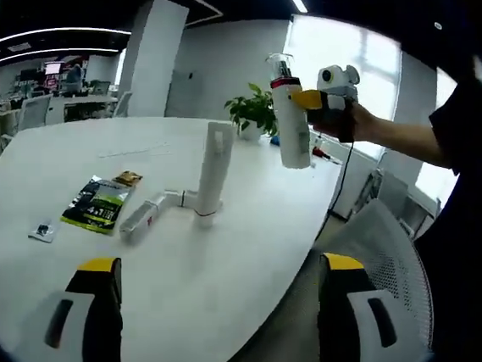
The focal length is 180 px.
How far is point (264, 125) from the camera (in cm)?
104.2
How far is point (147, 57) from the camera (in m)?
2.249
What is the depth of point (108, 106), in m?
2.319
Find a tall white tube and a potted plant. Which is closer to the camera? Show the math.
Tall white tube: at (220, 136), depth ≈ 25.2 cm
Potted plant: at (252, 116), depth ≈ 101.6 cm
Comparison: 25.2 < 101.6
Closer: tall white tube
